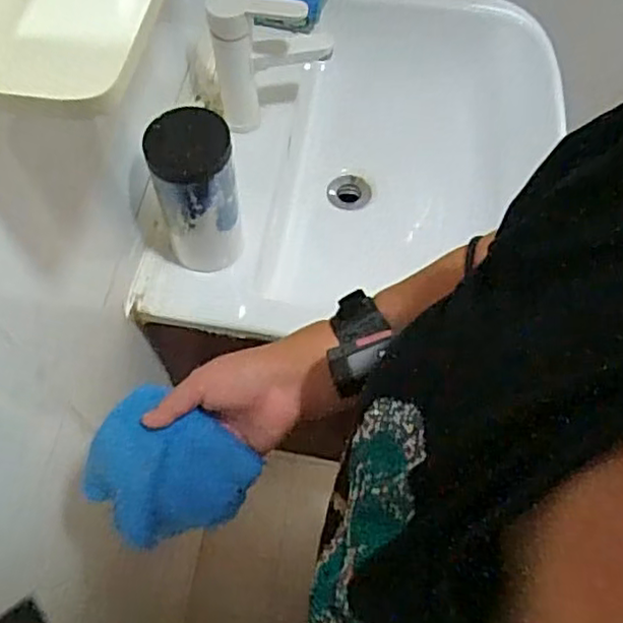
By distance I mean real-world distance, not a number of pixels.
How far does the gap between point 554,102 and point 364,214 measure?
36.6 centimetres

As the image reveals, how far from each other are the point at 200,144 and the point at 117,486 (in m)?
0.315

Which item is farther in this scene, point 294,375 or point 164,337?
point 164,337

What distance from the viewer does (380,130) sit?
100.6 cm

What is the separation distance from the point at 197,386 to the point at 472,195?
2.367ft

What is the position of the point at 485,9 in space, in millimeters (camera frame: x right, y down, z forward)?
(264, -459, 1003)

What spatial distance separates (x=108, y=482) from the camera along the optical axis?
1.676ft

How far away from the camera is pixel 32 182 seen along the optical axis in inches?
26.46

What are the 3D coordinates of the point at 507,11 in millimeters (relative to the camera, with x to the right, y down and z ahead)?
(303, -465, 1026)

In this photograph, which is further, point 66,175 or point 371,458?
point 66,175

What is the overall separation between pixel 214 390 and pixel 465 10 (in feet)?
2.501

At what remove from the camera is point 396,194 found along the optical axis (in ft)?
3.429

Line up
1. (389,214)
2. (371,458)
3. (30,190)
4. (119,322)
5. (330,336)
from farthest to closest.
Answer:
1. (389,214)
2. (119,322)
3. (30,190)
4. (330,336)
5. (371,458)

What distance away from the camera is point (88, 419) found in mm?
683

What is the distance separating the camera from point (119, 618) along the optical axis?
3.715 ft

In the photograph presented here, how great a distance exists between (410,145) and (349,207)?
0.467 feet

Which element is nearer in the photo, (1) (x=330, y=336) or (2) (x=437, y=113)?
(1) (x=330, y=336)

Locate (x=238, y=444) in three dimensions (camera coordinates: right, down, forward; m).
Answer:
(-0.057, 0.100, 0.524)

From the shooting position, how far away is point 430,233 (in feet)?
3.571

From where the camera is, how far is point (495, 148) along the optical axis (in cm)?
108.5

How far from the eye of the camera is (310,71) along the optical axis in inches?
35.57

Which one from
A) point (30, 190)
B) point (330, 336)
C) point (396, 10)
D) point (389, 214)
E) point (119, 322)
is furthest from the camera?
point (389, 214)

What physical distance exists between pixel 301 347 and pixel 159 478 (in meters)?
0.149
